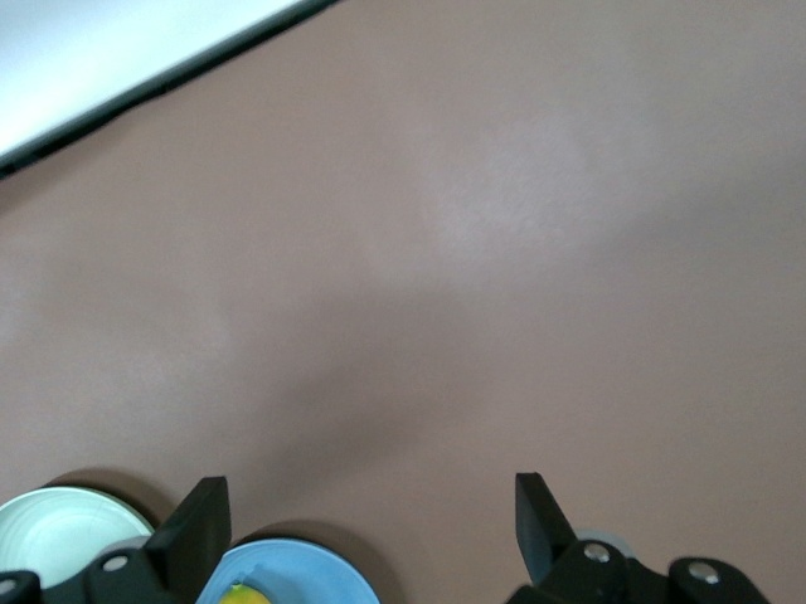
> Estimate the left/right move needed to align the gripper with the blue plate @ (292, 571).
Left by 93 millimetres
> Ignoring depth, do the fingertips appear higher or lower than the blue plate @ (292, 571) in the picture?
Higher
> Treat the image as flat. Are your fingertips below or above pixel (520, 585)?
Above
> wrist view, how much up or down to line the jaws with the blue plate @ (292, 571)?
Down by 225 millimetres
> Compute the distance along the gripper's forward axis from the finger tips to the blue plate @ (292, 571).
268 millimetres
